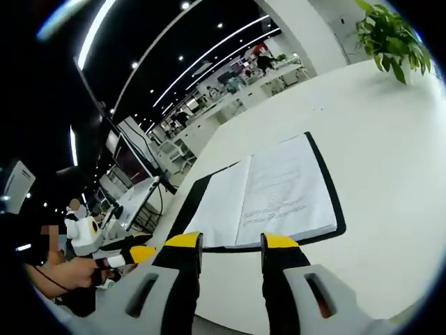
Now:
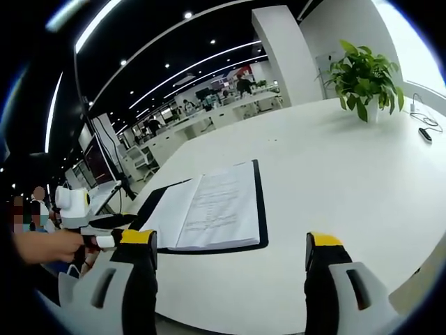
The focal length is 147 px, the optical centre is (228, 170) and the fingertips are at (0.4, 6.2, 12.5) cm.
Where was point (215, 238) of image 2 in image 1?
[285, 228]
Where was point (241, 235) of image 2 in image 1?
[318, 221]
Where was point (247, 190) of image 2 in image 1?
[310, 166]
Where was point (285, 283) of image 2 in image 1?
[374, 272]
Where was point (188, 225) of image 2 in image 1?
[247, 217]
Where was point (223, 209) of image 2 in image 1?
[287, 193]
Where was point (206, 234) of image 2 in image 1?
[273, 225]
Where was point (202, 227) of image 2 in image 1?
[265, 217]
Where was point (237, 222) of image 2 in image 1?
[310, 206]
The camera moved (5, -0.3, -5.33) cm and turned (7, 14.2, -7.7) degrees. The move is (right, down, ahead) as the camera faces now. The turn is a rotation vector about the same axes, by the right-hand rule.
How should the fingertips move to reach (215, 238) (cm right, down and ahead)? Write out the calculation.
Same point in image 1: (285, 228)
Lens distortion: too large to triangulate
Estimated depth ≈ 26.7 cm
Right of the camera ≈ -2.6 cm
Down from the camera ≈ 13.3 cm
From the fingertips = (right, down, depth) - fingertips = (-2.6, 13.3, 26.7) - (0.4, 6.2, 12.5) = (-3.0, 7.1, 14.2) cm
Would the fingertips close on that exact spot? no
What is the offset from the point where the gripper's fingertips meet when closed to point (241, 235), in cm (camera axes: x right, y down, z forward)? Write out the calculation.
Same point in image 1: (318, 221)
Lens distortion: too large to triangulate
Estimated depth ≈ 25.1 cm
Right of the camera ≈ 2.4 cm
Down from the camera ≈ 11.8 cm
From the fingertips = (right, down, depth) - fingertips = (2.4, 11.8, 25.1) - (0.4, 6.2, 12.5) = (2.0, 5.6, 12.6) cm
Would the fingertips close on that exact spot? no
